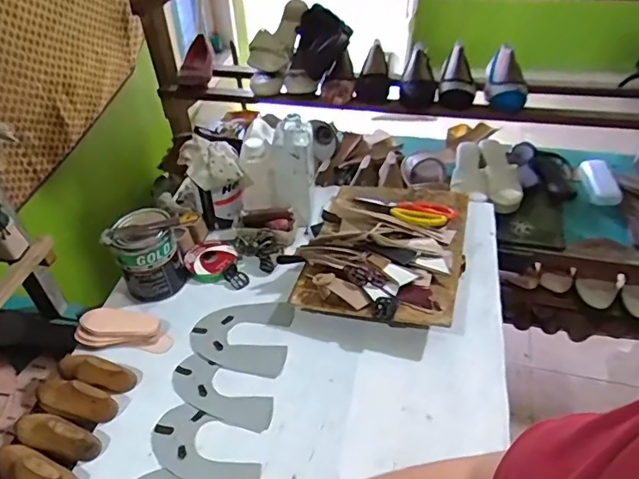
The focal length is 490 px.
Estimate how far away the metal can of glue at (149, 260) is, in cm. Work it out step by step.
Edges: (127, 213), (173, 295)
Real size ≈ 16.6 cm
Size in the image = √((173 − 127)² + (295 − 213)²) = 94 px
Distance = focal length × real size ÷ size in the image = 490 × 16.6 ÷ 94 = 86.5 cm
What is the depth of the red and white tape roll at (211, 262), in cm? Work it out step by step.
Edges: (183, 259), (238, 259)
Real size ≈ 10.4 cm
Size in the image = 238 − 183 = 55 px
Distance = focal length × real size ÷ size in the image = 490 × 10.4 ÷ 55 = 92.7 cm
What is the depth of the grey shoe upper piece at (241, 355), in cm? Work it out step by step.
Edges: (191, 347), (286, 347)
Real size ≈ 16.0 cm
Size in the image = 286 − 191 = 95 px
Distance = focal length × real size ÷ size in the image = 490 × 16.0 ÷ 95 = 82.5 cm
